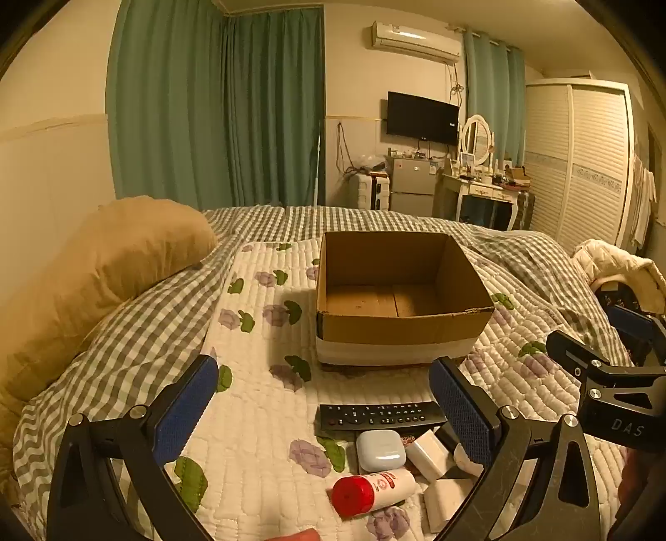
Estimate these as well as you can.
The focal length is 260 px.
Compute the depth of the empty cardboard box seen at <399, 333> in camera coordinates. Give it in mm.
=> The z-distance from the camera to the empty cardboard box seen at <399, 333> is 269 mm.
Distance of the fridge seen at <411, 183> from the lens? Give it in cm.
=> From where the picture was taken, the fridge seen at <411, 183> is about 192.8 cm away.
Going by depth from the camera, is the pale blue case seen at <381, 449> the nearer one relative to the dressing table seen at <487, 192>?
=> yes
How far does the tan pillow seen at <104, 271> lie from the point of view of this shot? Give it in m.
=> From where the picture was taken, the tan pillow seen at <104, 271> is about 0.223 m away.
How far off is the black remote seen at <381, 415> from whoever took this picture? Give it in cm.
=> Looking through the camera, the black remote seen at <381, 415> is about 25.5 cm away.
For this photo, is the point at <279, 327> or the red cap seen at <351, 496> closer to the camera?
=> Of the point at <279, 327> and the red cap seen at <351, 496>, nearest the camera position is the red cap seen at <351, 496>.
